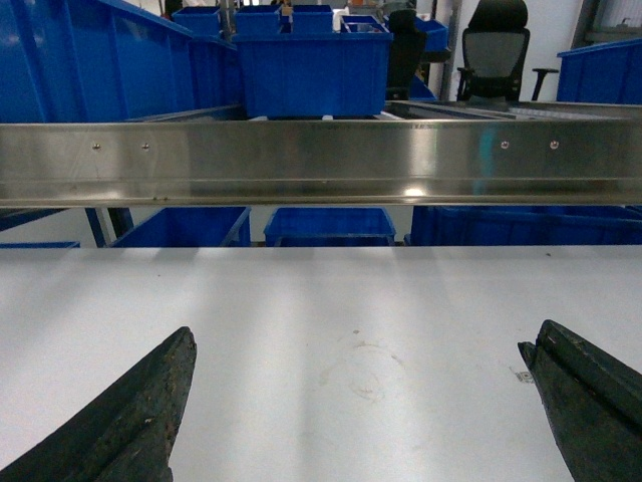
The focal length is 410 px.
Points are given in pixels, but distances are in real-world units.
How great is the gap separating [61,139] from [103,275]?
168mm

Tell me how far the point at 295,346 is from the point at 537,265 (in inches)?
13.40

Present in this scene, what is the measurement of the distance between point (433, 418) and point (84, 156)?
0.459 metres

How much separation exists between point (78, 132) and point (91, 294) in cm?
18.6

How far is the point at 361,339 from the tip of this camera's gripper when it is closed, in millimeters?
316

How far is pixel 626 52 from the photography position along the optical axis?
1.017m

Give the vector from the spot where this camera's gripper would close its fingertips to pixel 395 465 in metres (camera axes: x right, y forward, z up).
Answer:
(0.038, 0.194, -0.135)

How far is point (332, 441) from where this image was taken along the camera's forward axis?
0.311 meters

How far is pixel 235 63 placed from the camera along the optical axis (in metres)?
1.016

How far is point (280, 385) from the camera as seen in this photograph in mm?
358

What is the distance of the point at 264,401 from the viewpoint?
0.343 metres

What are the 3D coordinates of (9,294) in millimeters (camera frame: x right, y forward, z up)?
(-380, 478, -54)

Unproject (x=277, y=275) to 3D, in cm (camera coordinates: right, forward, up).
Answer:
(-6.7, 51.2, -3.3)

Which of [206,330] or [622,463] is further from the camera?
[206,330]

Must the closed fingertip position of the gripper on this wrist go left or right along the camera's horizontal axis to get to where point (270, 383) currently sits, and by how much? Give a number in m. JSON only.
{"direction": "left", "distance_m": 0.063}

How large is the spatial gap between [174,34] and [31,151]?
41.4 centimetres

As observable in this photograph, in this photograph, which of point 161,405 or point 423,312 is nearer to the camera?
point 161,405

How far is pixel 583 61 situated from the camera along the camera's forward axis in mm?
1166

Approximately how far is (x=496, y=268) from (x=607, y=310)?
0.418ft

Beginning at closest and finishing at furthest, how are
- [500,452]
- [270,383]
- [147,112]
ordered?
[500,452]
[270,383]
[147,112]

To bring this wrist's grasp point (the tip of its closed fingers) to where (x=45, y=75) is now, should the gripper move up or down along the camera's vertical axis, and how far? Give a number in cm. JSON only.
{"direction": "up", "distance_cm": 21.4}

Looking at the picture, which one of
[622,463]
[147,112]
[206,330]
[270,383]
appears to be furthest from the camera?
[147,112]

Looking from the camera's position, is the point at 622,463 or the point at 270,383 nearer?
the point at 622,463

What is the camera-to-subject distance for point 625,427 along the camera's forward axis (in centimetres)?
7.4

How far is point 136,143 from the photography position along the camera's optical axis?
1.502 ft

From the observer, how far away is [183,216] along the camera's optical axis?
153.9 cm

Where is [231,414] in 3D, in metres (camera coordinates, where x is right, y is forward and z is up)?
(-0.082, 0.332, -0.135)
